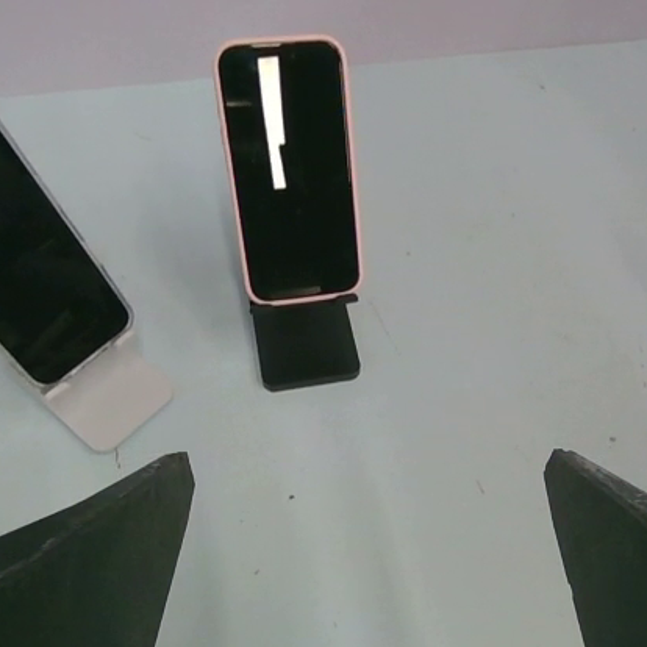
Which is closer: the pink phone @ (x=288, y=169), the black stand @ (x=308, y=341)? the pink phone
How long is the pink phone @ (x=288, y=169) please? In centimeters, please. ~15 centimeters
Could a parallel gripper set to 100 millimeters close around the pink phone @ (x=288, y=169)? yes
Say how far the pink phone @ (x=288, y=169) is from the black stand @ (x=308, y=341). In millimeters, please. ~128 millimeters
